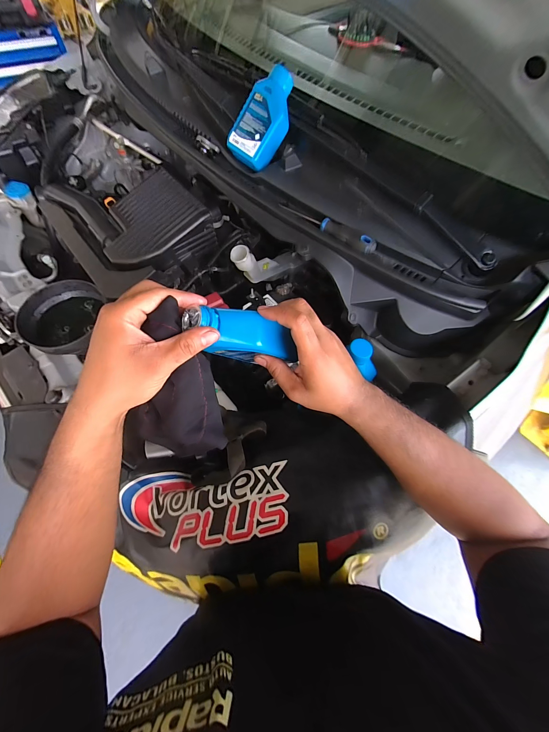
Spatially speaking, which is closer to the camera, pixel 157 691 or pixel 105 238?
pixel 157 691

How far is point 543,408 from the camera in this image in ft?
5.49

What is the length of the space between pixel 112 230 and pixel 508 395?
0.98 m

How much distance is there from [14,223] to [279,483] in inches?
38.54

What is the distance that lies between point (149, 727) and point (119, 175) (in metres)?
1.34

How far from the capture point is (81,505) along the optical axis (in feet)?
0.80

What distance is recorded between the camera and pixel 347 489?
360 mm

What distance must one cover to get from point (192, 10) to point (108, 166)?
539 mm

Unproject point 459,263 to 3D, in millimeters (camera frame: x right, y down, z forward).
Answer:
(299, -166, 440)

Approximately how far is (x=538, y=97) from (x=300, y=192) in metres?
0.30

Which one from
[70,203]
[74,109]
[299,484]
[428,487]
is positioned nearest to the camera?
[428,487]

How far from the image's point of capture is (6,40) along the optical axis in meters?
1.49

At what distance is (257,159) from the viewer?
47.8cm

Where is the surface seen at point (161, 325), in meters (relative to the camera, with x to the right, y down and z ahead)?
(-0.102, -0.036, 0.245)

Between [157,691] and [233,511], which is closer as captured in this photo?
[157,691]

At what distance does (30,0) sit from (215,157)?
2090 millimetres

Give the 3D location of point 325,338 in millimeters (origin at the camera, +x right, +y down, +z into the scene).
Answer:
(53, -28, 282)

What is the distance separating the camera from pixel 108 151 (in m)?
0.97

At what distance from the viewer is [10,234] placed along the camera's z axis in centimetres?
72.0

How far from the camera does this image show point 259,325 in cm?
28.1

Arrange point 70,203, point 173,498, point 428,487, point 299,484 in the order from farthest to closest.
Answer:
point 70,203
point 173,498
point 299,484
point 428,487

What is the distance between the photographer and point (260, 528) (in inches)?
14.26
